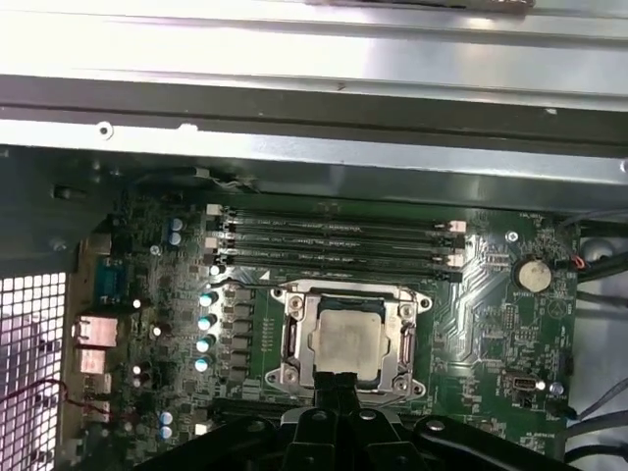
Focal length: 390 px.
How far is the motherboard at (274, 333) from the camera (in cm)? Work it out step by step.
Physical size ≈ 30.3 cm
Endpoints: (78, 327), (571, 343)
Size in pixels = sqrt((571 - 78)^2 + (343 - 327)^2) = 493 px
Distance from the camera = focal length * physical size / size in pixels = 390 * 30.3 / 493 = 24.0 cm
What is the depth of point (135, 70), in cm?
27.9
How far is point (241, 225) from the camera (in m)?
0.249
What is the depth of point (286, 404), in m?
0.250
